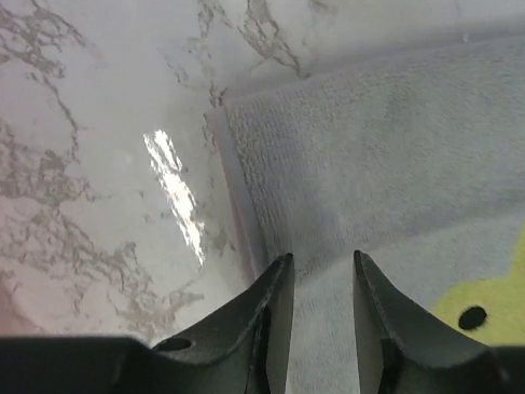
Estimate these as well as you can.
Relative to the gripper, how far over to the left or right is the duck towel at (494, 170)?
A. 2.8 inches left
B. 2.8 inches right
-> B. 2.8 inches right
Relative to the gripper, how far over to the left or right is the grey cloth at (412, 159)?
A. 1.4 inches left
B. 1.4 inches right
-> B. 1.4 inches right
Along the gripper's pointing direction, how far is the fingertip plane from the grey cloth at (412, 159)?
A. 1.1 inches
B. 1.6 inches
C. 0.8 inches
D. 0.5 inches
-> B. 1.6 inches
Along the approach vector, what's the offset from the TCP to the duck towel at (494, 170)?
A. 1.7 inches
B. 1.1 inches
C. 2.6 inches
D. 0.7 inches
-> A. 1.7 inches
